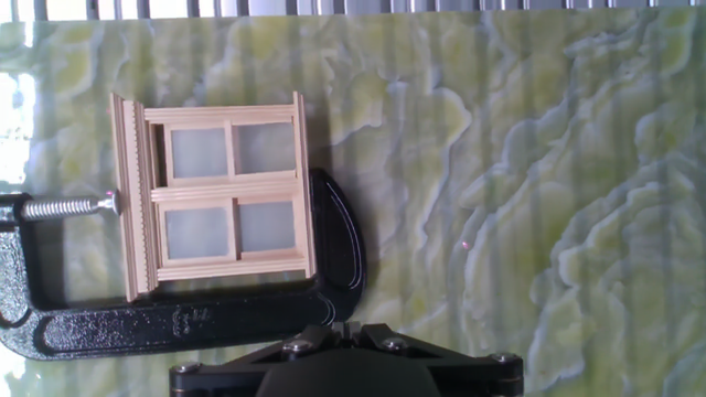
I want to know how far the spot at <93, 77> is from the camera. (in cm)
That's 40.4 cm.
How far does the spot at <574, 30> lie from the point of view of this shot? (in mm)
About 440 mm from the camera.
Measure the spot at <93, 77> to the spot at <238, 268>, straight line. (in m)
My estimate is 0.194 m.
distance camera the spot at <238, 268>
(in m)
Looks like 0.398 m.
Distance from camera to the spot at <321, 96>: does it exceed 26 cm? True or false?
True
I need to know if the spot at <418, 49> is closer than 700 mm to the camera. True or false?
True
